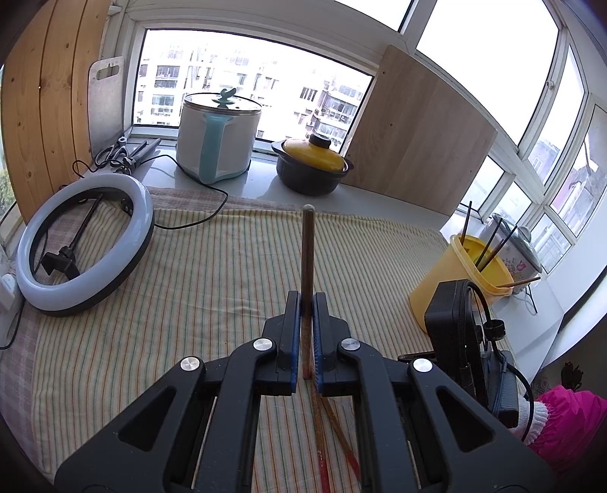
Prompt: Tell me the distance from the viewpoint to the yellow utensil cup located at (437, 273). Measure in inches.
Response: Approx. 12.1 inches.

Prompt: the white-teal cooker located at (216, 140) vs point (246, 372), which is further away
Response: The white-teal cooker located at (216, 140).

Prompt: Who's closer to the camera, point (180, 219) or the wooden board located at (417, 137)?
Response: Point (180, 219).

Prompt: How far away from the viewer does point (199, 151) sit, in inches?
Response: Approx. 14.4 inches.

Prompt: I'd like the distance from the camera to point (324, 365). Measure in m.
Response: Approx. 0.071 metres.

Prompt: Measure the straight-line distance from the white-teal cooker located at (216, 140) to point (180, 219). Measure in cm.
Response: Approx. 13.9 centimetres.

